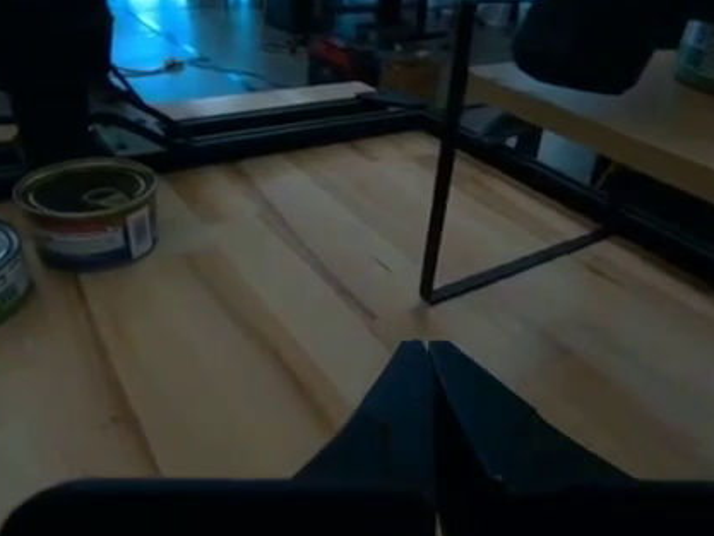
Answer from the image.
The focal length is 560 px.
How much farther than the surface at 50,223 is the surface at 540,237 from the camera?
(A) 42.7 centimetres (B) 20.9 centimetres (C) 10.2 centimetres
(C)
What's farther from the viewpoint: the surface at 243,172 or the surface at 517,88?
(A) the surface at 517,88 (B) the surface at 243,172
(B)
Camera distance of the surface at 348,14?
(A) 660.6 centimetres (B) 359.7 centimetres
(B)
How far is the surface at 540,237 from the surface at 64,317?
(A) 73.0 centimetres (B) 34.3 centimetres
(B)
